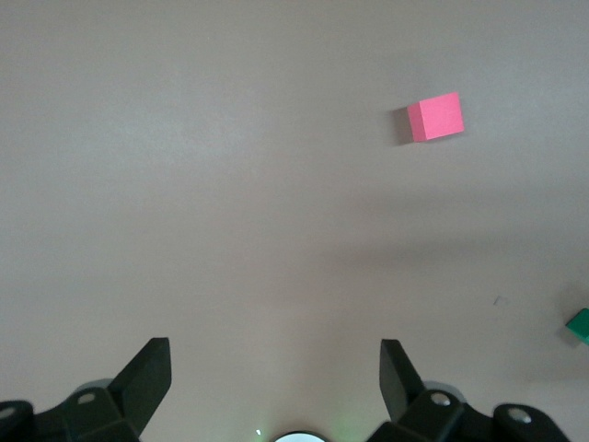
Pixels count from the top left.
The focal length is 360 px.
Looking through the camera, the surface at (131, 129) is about 595 millimeters away.
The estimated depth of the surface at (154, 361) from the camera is 134 millimeters.
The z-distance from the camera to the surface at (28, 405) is 102 millimeters.
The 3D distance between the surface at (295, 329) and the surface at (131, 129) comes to 454 millimeters.
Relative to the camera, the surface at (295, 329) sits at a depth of 662 millimeters.
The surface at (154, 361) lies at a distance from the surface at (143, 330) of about 595 millimeters.
